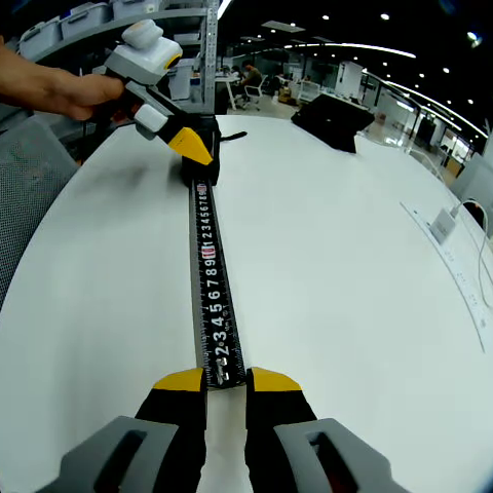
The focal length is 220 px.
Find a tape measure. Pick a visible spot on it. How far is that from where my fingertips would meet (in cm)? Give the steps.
Where the fingertips would meet: at (234, 361), depth: about 12.5 cm
Tape measure: at (223, 365), depth: about 11.2 cm
Ahead = object depth - fingertip depth = 11.2 - 12.5 = -1.3 cm
Right of the fingertips: about -0.7 cm
Down from the fingertips: about -0.4 cm
Total distance = sqrt(ahead^2 + right^2 + down^2) = sqrt((-1.3)^2 + (-0.7)^2 + (-0.4)^2) = 1.5 cm
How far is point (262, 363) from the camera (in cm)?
13.3
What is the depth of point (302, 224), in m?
0.224
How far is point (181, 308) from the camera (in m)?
0.156
